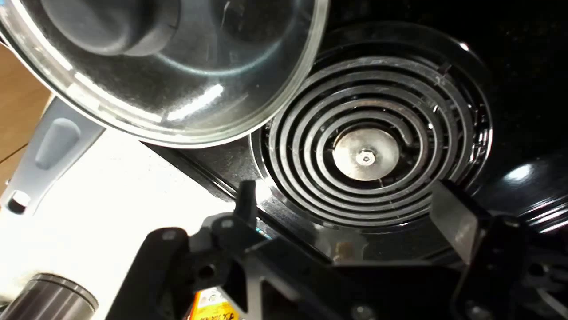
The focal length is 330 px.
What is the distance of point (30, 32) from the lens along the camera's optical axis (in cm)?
20.2

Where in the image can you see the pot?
[195,102]

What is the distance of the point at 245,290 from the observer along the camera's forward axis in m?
0.10

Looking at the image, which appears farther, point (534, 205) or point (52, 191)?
point (52, 191)

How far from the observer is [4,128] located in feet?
3.43

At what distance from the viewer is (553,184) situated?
1.015 ft

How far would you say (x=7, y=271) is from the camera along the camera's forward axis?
71.1 cm

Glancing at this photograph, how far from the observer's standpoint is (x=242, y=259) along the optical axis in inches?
3.85

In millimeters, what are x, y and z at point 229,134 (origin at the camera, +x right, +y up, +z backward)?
(-37, 17, -214)

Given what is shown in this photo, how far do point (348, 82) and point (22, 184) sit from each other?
54.0 centimetres

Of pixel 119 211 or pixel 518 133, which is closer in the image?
pixel 518 133

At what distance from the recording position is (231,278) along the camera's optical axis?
4.62 inches

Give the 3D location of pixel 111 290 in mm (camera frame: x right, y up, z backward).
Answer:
(-364, -269, -680)

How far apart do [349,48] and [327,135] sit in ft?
0.27

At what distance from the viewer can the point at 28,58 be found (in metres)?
0.20

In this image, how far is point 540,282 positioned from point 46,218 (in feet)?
2.22

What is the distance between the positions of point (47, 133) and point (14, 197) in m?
0.19

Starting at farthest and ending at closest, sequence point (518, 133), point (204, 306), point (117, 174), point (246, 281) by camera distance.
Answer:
point (204, 306)
point (117, 174)
point (518, 133)
point (246, 281)
